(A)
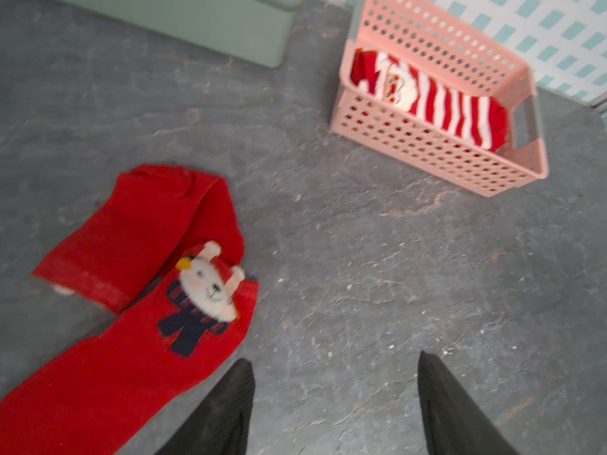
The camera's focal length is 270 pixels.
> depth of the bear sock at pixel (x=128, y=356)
Approx. 9.2 in.
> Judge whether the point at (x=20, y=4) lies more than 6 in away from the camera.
Yes.
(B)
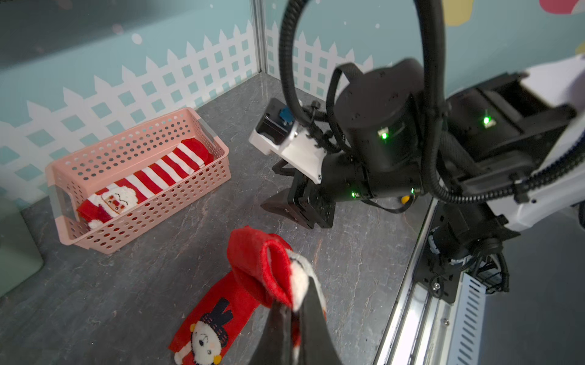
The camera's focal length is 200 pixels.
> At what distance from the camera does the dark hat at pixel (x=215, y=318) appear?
Approx. 12.8 in.
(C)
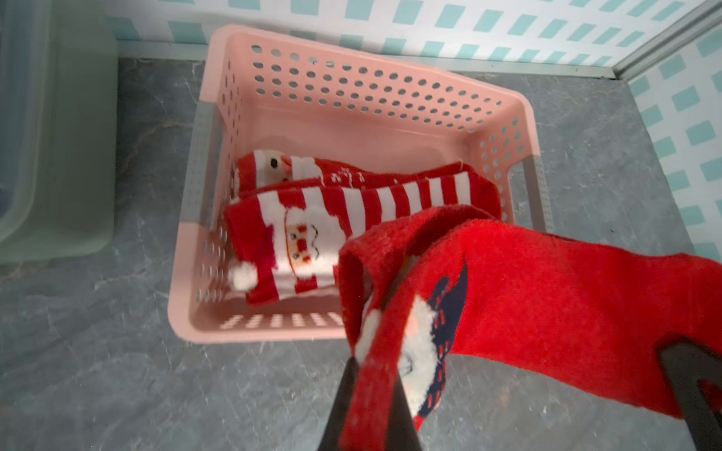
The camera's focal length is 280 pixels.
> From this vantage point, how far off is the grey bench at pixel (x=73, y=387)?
Approx. 8.3 in.
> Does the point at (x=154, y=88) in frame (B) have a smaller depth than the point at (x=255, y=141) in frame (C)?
No.
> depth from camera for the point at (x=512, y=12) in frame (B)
Approx. 15.1 in.
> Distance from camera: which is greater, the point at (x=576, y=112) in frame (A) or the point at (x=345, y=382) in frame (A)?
The point at (x=576, y=112) in frame (A).
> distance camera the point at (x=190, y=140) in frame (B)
Approx. 19.5 in.
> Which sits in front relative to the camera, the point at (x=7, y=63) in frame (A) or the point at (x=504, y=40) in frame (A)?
The point at (x=7, y=63) in frame (A).
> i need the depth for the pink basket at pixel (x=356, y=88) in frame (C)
Approx. 10.5 in.
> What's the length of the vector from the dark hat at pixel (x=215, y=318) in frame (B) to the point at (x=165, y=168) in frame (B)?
Approx. 12.0 in.
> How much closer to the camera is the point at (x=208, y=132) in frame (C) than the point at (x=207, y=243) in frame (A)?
3.2 in.
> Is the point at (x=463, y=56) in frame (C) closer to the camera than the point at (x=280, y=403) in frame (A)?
No.
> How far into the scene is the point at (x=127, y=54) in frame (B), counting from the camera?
Approx. 19.5 in.
